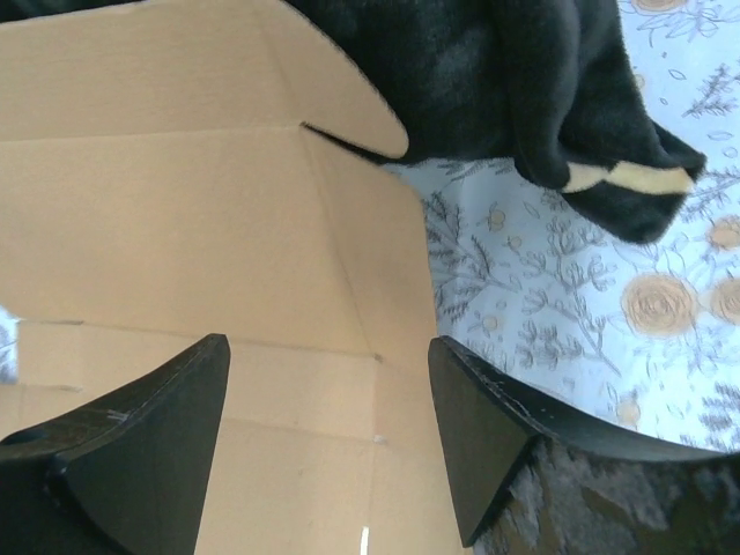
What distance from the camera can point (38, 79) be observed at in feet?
0.639

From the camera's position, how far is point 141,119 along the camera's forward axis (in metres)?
0.209

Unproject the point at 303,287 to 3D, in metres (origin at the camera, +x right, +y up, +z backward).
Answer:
(-0.039, -0.006, -0.289)

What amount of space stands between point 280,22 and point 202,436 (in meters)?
0.124

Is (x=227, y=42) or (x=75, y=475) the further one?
(x=227, y=42)

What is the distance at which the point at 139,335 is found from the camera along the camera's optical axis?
0.395 metres

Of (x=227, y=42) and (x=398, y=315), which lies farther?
(x=398, y=315)

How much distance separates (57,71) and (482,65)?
17.6cm

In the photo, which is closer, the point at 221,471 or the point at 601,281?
the point at 601,281

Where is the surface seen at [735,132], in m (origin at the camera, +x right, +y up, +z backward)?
(0.213, 0.085, -0.308)

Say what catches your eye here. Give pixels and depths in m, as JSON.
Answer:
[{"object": "cardboard", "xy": [125, 220], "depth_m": 0.271}]

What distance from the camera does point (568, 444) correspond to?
0.071 m

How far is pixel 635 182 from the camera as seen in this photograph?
0.308m

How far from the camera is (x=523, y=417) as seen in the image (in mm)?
87

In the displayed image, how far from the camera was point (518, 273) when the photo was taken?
330mm

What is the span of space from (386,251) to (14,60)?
0.565 ft

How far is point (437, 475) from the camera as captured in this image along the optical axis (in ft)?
1.078

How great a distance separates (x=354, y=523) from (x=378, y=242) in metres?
0.214
